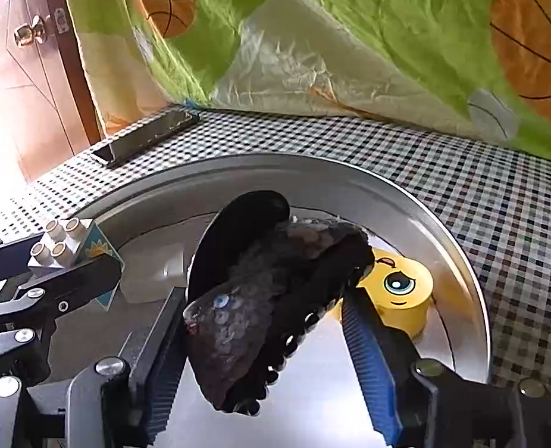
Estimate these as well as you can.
Prompt: depth of the point at x=397, y=392
A) 18 mm
B) 36 mm
C) 145 mm
D) 72 mm
Response: D

Prompt: Identify whichever of the point at x=59, y=393 and the point at x=290, y=113 lies farther from the camera.
A) the point at x=59, y=393
B) the point at x=290, y=113
Response: B

Prompt: Let me know the depth of the point at x=301, y=244.
A) 55 mm
B) 112 mm
C) 225 mm
Response: B

Prompt: dist the point at x=64, y=391 to the point at x=480, y=409?
A) 94 mm
B) 339 mm
C) 645 mm
D) 178 mm
Response: A

Prompt: Taking depth into account, what's the distance between the point at x=290, y=113 and the point at x=59, y=393?
A) 111 mm
B) 226 mm
C) 55 mm
D) 458 mm
Response: D

Prompt: The point at x=85, y=109 to the point at x=397, y=392, how far?
A) 791 mm
B) 1513 mm
Response: A

